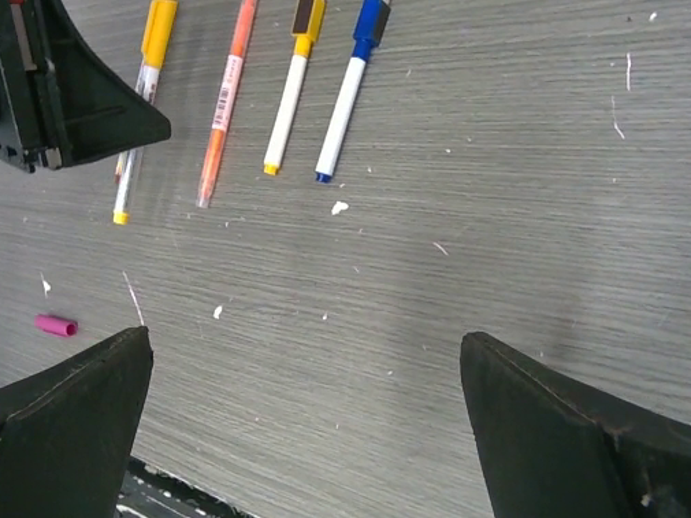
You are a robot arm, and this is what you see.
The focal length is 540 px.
* **camera distance difference the point at (238, 147) vs the point at (401, 388):** 68 mm.
* **the point at (690, 289) depth from viewpoint:** 229 mm.
* **camera-to-point at (99, 311) distance:** 399 mm.
